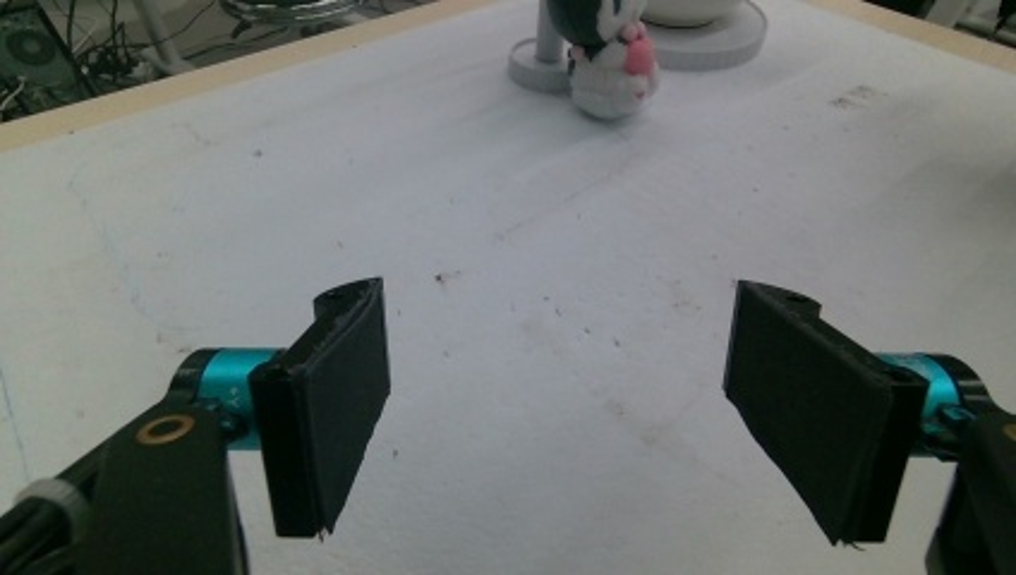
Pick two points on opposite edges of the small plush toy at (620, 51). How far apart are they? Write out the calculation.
Physical span ~ 4.8 cm
Edges: (572, 61), (650, 46)
Apparent span = sqrt((650 - 572)**2 + (61 - 46)**2) = 79 px
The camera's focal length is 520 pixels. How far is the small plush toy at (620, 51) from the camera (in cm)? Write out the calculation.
Distance = focal length * physical span / apparent span = 520 * 4.8 / 79 = 31.6 cm
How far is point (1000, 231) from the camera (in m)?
0.289
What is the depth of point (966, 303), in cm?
25.3
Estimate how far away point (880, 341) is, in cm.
23.5
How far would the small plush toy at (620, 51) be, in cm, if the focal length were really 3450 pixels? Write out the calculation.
Distance = focal length * physical span / apparent span = 3450 * 4.8 / 79 = 209.6 cm
